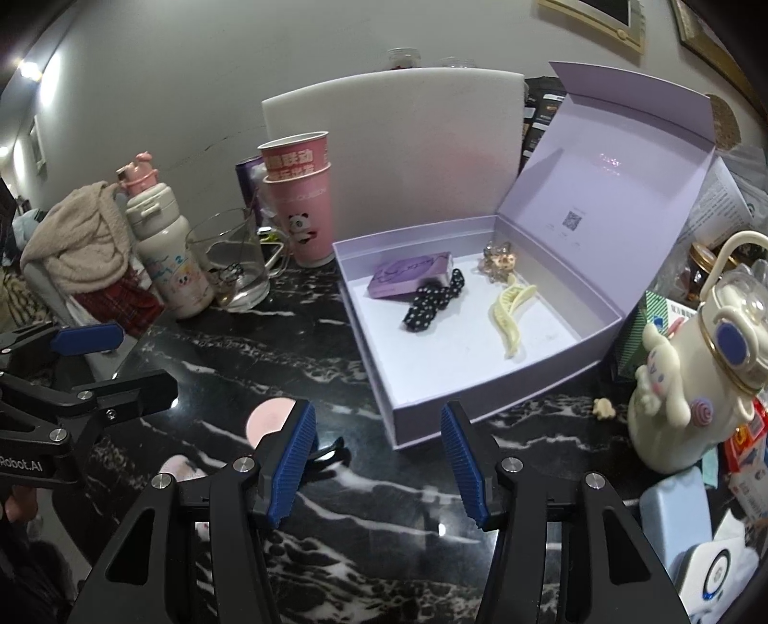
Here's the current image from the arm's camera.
Input: how big is the small purple carton seen at column 406, row 276 lengthwise
Output: 93 millimeters.
Input: distance the small purple carton seen at column 406, row 276 and the lilac gift box seen at column 593, row 215
Output: 215 millimeters.
